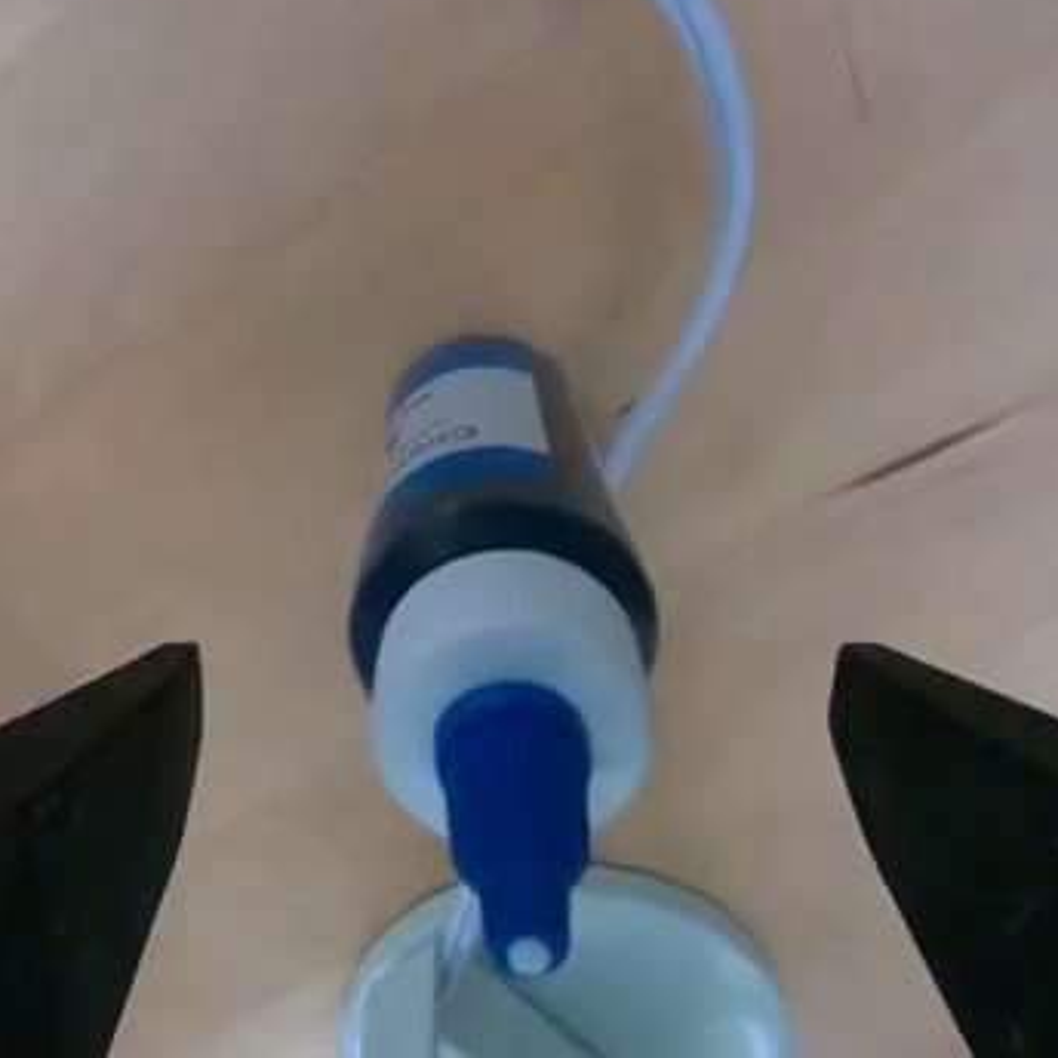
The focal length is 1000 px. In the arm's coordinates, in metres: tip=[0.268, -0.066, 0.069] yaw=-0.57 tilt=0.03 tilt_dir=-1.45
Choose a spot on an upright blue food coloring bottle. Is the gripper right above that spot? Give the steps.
Upright blue food coloring bottle: pixel (496, 616)
Going straight down, the gripper lands at: (485, 690)
Offset right in the image ≈ -0.001 m
Offset up in the image ≈ 0.015 m
Image right, in the arm's axes = (cos(yaw), sin(yaw)) = (cos(-0.57), sin(-0.57)) = (0.842, -0.540)
Image up, in the arm's axes = (-sin(yaw), cos(yaw)) = (0.540, 0.842)
Move = offset right · image right + offset up · image up = -0.001 · (0.842, -0.540) + 0.015 · (0.540, 0.842) = (0.007, 0.013) m
Goal = tip + move = (0.268, -0.066) + (0.007, 0.013) = (0.275, -0.053) m
Length of the move = √(0.007² + 0.013²) = 0.015 m
Lined up (within 0.02 m)? 0.015 < 0.02, so yes
